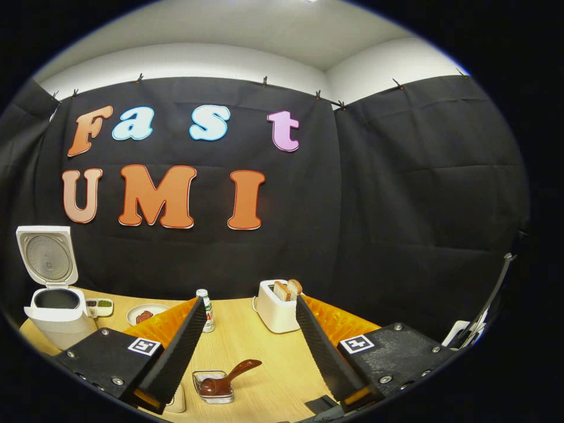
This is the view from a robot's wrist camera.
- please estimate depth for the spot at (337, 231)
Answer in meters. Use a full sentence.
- In this image, the depth of the spot at (337, 231) is roughly 1.071 m.
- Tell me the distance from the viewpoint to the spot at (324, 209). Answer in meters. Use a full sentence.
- Looking through the camera, the spot at (324, 209) is about 1.029 m away.
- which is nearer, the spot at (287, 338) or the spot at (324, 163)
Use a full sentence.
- Of the spot at (287, 338) and the spot at (324, 163), nearest the camera position is the spot at (287, 338).
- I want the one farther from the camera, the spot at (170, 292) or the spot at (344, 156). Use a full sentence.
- Of the pair the spot at (170, 292) and the spot at (344, 156), the one farther out is the spot at (344, 156).
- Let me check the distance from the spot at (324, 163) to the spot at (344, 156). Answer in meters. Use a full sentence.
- The 3D distance between the spot at (324, 163) and the spot at (344, 156) comes to 0.156 m.
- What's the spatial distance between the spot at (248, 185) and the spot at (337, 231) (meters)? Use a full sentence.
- As the crow flies, the spot at (248, 185) to the spot at (337, 231) is 0.596 m.
